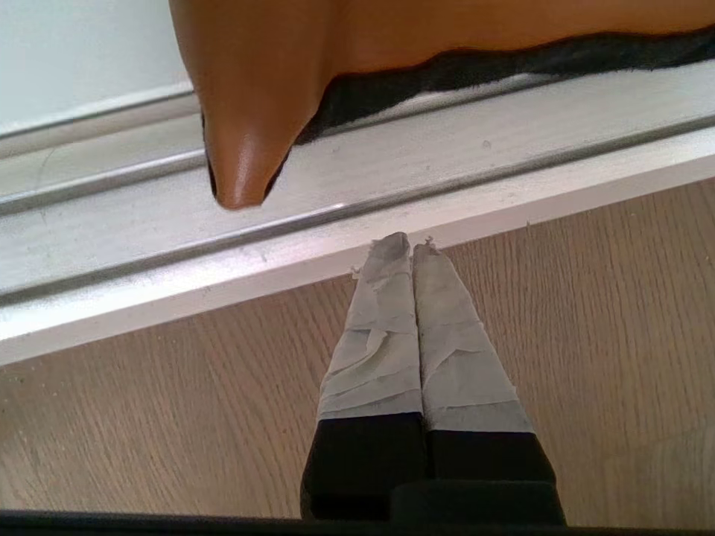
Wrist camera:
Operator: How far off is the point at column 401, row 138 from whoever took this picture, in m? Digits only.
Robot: 0.241
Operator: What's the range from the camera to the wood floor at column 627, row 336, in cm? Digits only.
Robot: 36.7
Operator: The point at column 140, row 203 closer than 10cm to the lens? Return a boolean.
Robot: False
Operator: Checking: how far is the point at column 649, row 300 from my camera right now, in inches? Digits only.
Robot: 14.3
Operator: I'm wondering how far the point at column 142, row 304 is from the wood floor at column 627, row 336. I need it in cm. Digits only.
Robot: 34.0
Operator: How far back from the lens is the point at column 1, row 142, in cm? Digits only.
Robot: 21.3
